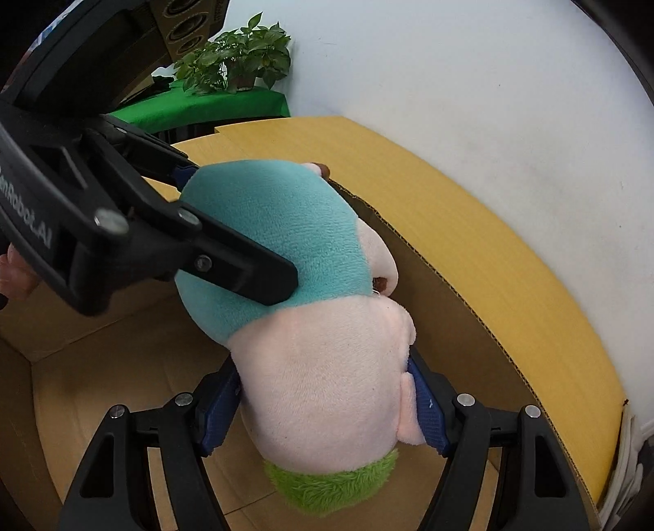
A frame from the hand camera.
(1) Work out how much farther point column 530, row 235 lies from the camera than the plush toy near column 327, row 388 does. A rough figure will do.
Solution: 294 mm
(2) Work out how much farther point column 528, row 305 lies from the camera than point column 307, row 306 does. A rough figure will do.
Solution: 170 mm
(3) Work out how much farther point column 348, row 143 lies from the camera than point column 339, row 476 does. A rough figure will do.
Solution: 400 mm
